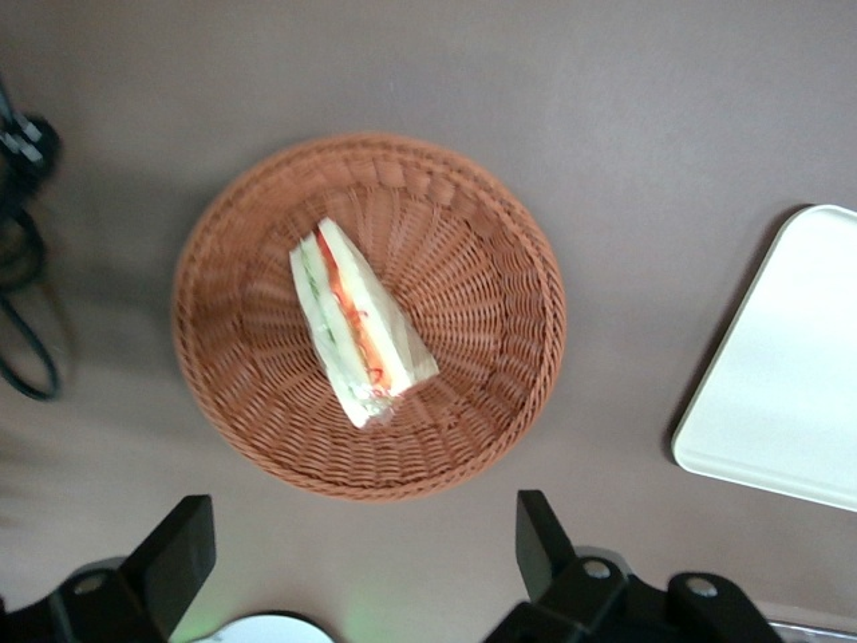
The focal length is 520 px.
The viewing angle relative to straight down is 20°.
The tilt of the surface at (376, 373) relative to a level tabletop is 43°.
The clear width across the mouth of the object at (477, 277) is 27 cm.
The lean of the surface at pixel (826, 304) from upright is 88°.
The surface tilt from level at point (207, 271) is 53°.
